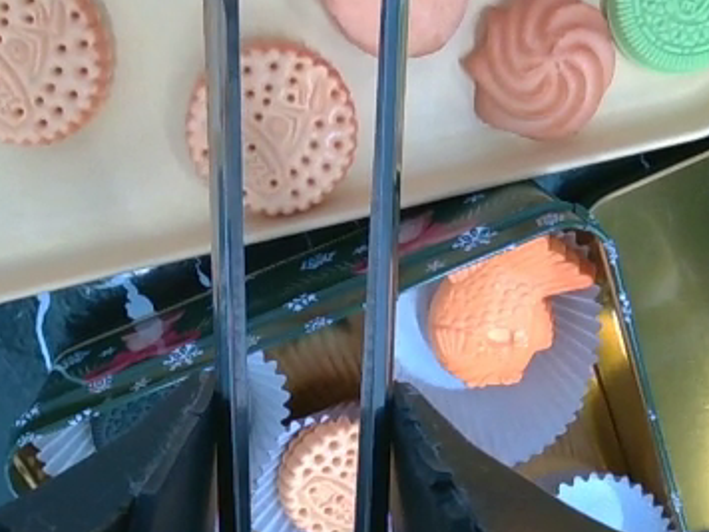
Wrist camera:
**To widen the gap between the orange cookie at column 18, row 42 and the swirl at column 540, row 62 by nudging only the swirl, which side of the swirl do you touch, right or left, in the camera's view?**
left

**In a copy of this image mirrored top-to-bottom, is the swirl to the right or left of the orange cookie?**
right

